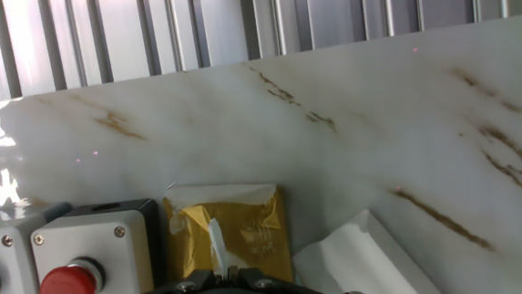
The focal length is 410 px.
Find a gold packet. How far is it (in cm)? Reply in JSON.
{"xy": [245, 205], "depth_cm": 28.7}
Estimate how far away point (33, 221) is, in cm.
29.9
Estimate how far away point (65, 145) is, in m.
0.34
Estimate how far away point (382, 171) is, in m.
0.32
